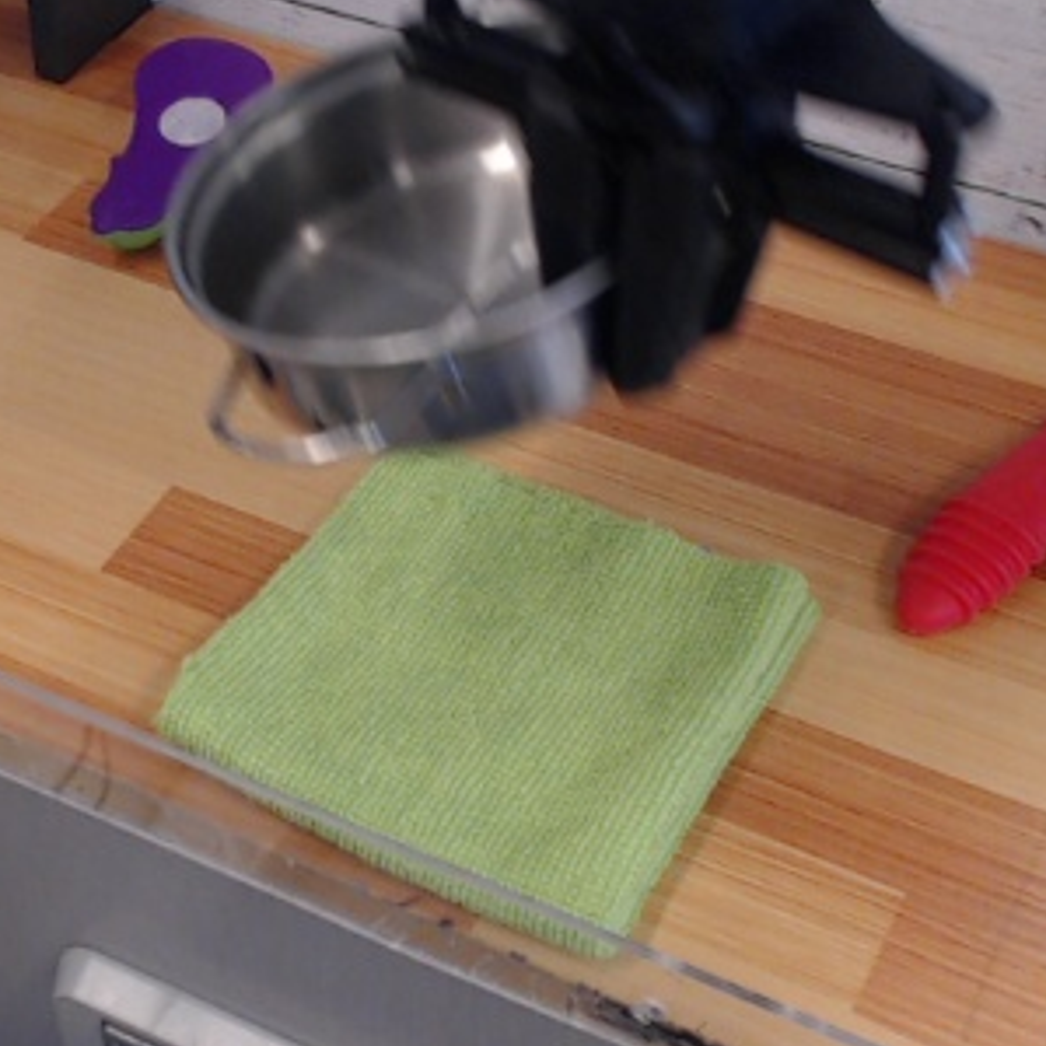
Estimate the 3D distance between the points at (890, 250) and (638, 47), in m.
0.049
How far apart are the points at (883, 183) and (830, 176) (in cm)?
0.8
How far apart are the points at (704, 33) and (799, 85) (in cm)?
1.6
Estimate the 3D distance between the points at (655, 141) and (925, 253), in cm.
4.8
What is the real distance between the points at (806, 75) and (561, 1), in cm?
4.1
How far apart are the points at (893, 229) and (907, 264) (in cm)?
0.6
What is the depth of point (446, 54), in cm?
35.7
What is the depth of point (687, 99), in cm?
34.0
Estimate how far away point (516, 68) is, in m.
0.348
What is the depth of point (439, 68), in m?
0.360
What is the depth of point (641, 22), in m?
0.319
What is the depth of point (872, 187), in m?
0.321
